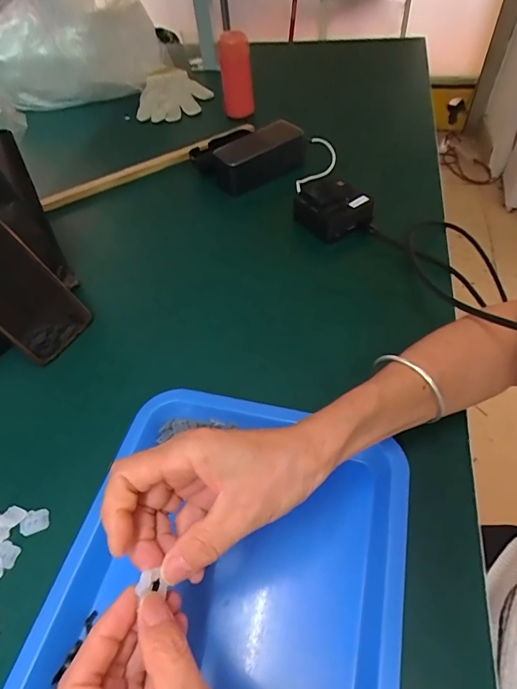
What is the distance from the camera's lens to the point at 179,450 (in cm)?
22.9

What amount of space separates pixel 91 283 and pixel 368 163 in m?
0.89

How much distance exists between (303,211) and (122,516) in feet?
1.34

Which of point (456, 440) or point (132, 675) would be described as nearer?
point (132, 675)

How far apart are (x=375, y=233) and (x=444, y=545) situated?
13.07 inches

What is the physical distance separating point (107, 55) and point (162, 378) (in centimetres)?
60.2

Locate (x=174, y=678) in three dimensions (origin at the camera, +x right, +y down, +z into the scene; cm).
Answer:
(-3.8, 15.1, 18.5)

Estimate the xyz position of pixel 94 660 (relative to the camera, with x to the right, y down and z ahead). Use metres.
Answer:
(-0.077, 0.148, 0.192)

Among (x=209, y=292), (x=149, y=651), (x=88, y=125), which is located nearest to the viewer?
(x=149, y=651)

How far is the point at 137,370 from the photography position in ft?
2.54

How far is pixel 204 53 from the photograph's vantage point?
85.5cm

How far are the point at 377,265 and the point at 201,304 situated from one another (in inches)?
12.09

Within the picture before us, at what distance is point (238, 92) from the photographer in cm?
71.5

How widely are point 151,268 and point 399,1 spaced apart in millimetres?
1595

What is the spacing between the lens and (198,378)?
773 mm

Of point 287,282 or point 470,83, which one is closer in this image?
point 287,282

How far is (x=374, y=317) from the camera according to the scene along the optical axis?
0.58m

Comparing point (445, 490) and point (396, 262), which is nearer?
point (445, 490)

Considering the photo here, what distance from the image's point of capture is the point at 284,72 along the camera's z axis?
964 millimetres

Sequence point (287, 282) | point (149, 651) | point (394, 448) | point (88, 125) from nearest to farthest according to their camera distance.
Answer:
point (149, 651), point (394, 448), point (287, 282), point (88, 125)

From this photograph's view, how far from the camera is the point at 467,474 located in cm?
33.7

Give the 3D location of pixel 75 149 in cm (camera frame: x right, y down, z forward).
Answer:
(-32.6, -34.9, 73.4)

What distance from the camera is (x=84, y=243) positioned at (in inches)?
25.95
